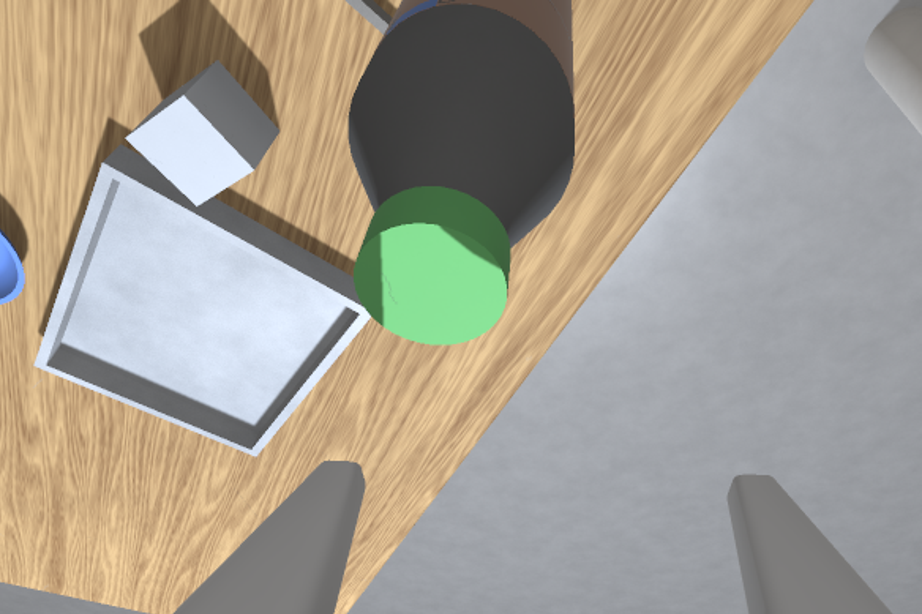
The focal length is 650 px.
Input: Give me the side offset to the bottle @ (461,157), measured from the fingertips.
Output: left 1.9 centimeters
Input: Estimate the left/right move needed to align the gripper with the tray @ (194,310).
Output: left 20.6 centimeters
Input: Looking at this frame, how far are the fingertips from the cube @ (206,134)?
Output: 22.3 centimeters
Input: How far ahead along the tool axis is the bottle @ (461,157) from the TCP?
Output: 4.6 centimeters
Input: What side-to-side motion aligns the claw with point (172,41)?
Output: left 16.1 centimeters
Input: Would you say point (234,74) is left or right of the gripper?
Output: left
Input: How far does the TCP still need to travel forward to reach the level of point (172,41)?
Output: 20.7 centimeters
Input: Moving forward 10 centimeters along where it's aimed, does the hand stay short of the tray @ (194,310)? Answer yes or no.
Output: yes
